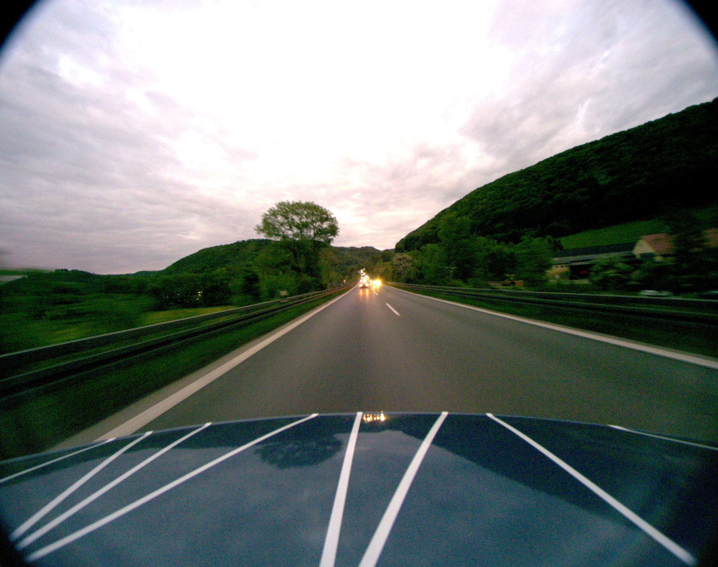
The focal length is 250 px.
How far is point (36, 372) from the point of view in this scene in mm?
3123

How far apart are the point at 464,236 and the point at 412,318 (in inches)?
1247

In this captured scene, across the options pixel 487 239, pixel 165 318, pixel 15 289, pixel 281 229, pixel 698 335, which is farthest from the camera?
pixel 487 239

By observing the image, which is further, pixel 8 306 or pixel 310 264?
pixel 310 264

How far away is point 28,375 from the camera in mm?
3071

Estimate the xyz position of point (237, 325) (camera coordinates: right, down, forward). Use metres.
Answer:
(-3.73, 1.20, 7.68)

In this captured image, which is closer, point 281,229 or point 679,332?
point 679,332

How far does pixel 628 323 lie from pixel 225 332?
1014 cm

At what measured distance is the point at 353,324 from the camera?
32.9ft

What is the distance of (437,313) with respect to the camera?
12403mm

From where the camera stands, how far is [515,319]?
32.4ft

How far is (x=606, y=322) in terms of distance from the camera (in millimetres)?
6507

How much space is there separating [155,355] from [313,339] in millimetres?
3723

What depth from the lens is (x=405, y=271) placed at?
184 feet

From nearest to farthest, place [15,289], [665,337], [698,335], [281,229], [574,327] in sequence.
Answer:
[698,335] → [665,337] → [574,327] → [15,289] → [281,229]

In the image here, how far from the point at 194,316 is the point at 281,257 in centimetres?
3875

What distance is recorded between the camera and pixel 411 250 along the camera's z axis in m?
71.3

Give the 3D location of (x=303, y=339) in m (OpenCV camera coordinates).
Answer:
(-1.72, 1.60, 7.63)

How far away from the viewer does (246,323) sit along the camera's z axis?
27.0ft

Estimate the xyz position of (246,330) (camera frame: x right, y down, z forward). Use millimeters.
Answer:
(-3629, 1405, 8062)

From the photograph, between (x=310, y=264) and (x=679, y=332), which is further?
(x=310, y=264)

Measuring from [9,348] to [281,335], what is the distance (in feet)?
23.6

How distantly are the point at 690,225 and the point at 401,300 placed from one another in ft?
178
